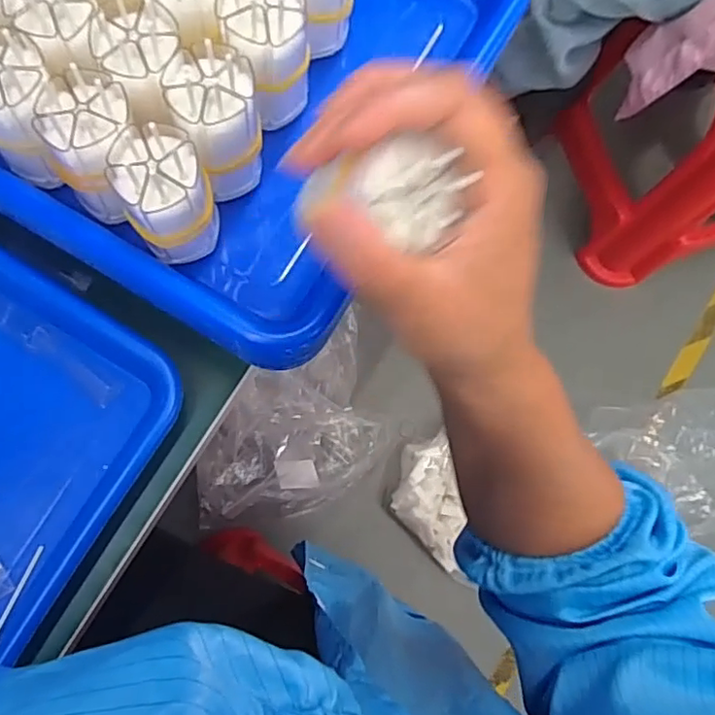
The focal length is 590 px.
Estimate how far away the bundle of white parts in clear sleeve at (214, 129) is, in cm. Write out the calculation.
Opposite edges: (192, 56), (251, 191)
True size ~ 6.9 cm
Size in pixels = sqrt((251 - 192)**2 + (191 - 56)**2) = 147 px
Distance from the camera = focal length * true size / size in pixels = 590 * 6.9 / 147 = 27.7 cm
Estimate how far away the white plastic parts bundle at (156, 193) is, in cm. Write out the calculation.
Opposite edges: (132, 125), (195, 261)
True size ~ 6.8 cm
Size in pixels = sqrt((195 - 132)**2 + (261 - 125)**2) = 150 px
Distance from the camera = focal length * true size / size in pixels = 590 * 6.8 / 150 = 26.7 cm
